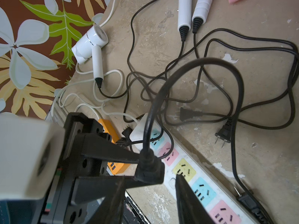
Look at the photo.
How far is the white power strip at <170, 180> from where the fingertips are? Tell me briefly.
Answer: The straight-line distance between the gripper tips and the white power strip at <170, 180> is 17.8cm.
